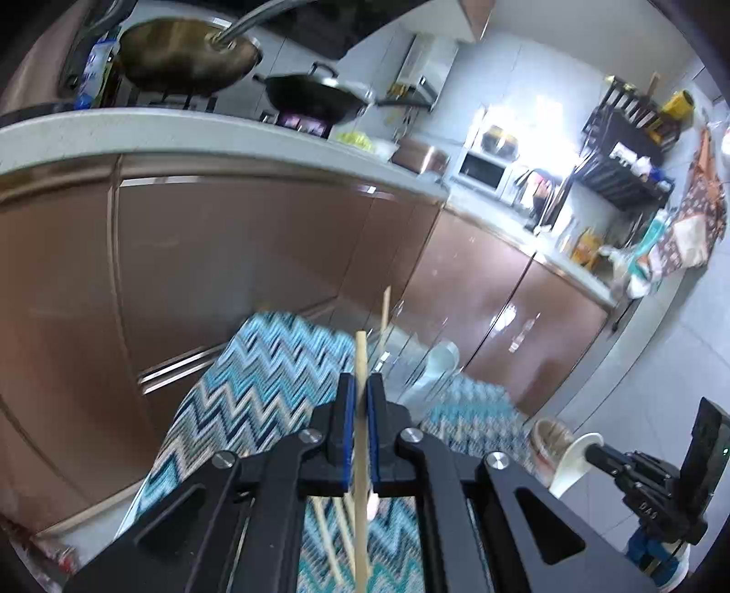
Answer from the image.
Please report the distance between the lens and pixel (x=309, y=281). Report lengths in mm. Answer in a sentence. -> Pixel (x=309, y=281) lies at roughly 624 millimetres from the camera.
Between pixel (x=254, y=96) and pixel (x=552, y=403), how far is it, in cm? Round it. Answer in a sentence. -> From pixel (x=552, y=403) to pixel (x=254, y=96) it is 173 centimetres.
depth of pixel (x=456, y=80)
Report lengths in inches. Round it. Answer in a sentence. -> Pixel (x=456, y=80) lies at roughly 52 inches from the camera.
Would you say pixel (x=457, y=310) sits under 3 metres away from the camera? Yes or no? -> Yes
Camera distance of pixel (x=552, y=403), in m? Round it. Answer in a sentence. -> Pixel (x=552, y=403) sits 1.00 metres from the camera.
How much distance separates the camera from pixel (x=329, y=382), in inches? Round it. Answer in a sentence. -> Pixel (x=329, y=382) is at a depth of 18 inches.
